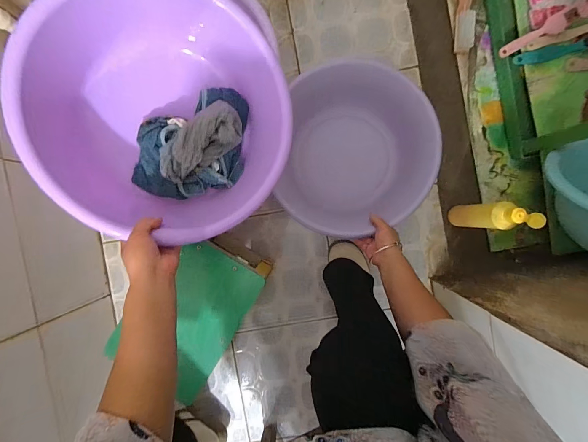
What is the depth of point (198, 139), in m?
0.482
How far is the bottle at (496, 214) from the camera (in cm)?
65.7
